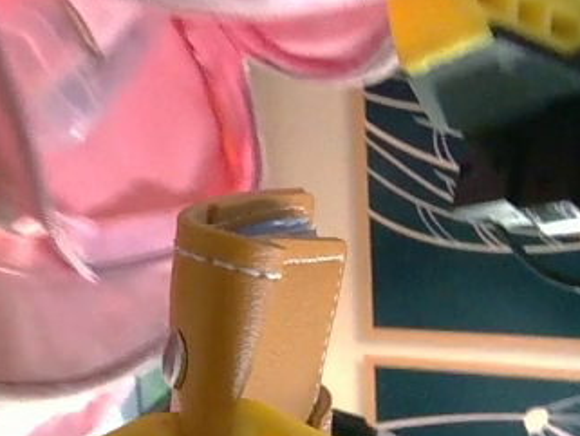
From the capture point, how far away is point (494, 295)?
31.04 inches

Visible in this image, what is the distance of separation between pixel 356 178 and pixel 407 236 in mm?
82

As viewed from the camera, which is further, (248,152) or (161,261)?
(248,152)

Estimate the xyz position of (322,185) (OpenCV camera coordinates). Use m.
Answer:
(0.034, -0.037, 0.814)

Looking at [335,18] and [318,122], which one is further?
[318,122]

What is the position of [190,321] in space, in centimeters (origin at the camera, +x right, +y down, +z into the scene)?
(-1.2, 1.2, 8.4)

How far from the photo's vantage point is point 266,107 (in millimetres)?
811

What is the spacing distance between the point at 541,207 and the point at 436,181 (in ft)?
1.752

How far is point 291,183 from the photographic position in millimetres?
821

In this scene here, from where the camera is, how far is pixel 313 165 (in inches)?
32.00

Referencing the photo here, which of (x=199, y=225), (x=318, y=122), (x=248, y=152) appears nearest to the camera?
(x=199, y=225)

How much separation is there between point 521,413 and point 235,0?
2.421 ft

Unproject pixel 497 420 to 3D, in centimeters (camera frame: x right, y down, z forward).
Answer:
(21.4, 21.2, 80.3)

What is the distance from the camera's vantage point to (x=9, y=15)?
19.1 cm

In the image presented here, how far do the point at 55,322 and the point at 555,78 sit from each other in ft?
0.550

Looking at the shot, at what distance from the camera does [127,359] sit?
21.4 cm

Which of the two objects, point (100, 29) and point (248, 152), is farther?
point (248, 152)

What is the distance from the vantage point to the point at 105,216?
228mm

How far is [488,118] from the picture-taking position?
26.1 centimetres

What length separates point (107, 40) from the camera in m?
0.238

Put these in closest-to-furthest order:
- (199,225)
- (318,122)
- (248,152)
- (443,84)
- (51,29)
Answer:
(199,225) → (51,29) → (443,84) → (248,152) → (318,122)
